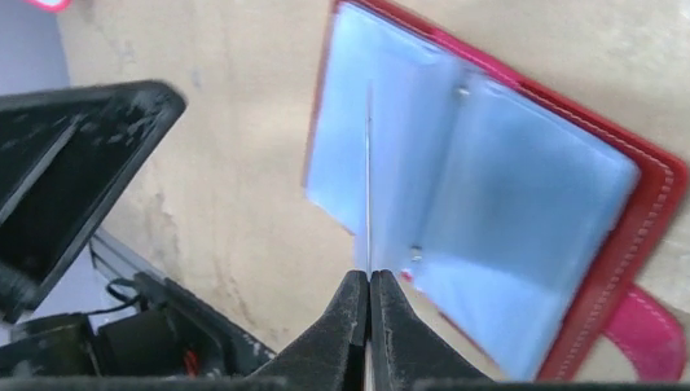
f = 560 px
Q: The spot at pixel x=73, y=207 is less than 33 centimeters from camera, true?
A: yes
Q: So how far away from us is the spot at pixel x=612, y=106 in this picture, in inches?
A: Looks like 6.2 inches.
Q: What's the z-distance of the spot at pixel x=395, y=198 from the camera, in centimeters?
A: It's 22.9 centimeters away.
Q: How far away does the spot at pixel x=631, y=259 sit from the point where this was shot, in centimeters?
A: The spot at pixel x=631, y=259 sits about 16.1 centimeters away.
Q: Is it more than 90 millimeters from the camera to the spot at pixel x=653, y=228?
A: yes
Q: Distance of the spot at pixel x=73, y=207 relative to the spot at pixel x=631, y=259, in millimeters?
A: My estimate is 182 millimeters.
